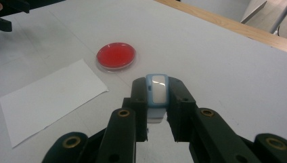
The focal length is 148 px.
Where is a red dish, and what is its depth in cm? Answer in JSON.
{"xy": [116, 55], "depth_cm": 29.6}
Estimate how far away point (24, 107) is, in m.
0.235
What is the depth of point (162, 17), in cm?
42.4
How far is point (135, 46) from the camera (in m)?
0.335
